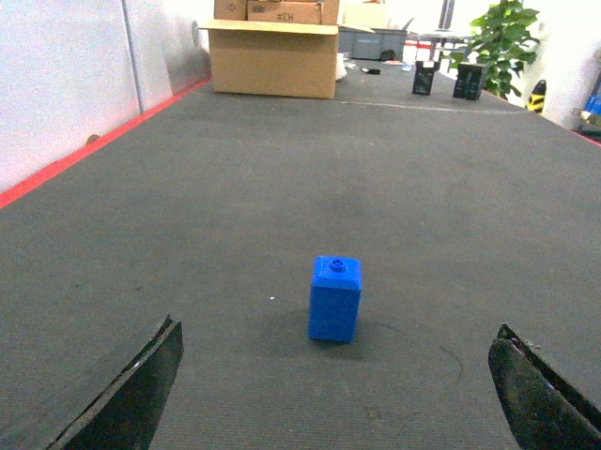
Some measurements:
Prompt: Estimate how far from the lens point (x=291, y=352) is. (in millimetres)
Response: 354

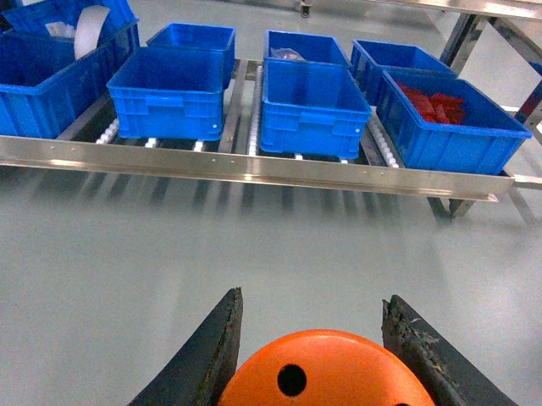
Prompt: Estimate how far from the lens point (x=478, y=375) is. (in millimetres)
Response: 84

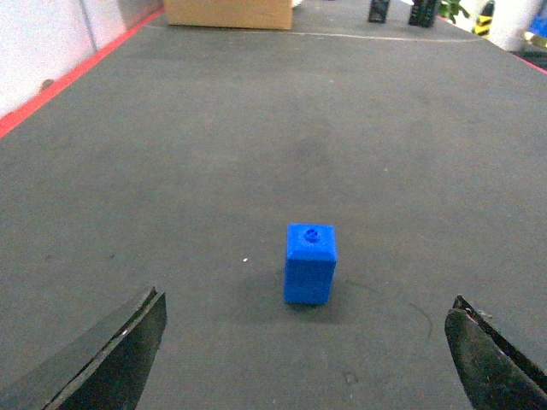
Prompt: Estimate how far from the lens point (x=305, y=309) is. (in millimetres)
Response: 343

